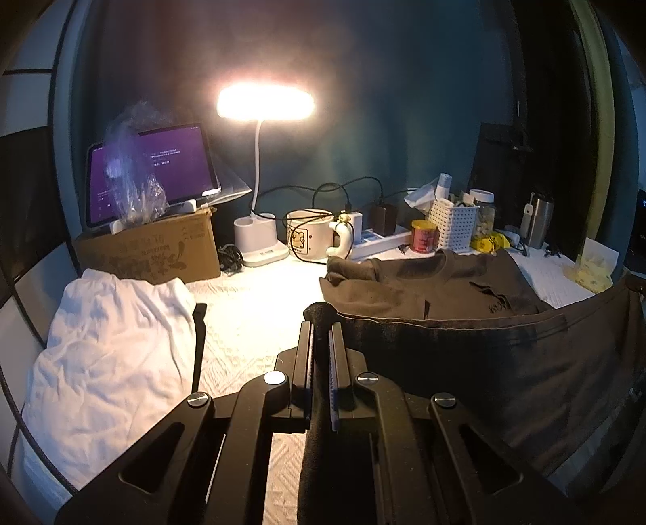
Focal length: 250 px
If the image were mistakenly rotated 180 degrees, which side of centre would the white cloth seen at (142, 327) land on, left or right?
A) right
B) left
A) right
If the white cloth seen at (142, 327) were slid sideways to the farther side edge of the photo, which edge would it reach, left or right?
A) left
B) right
B) right
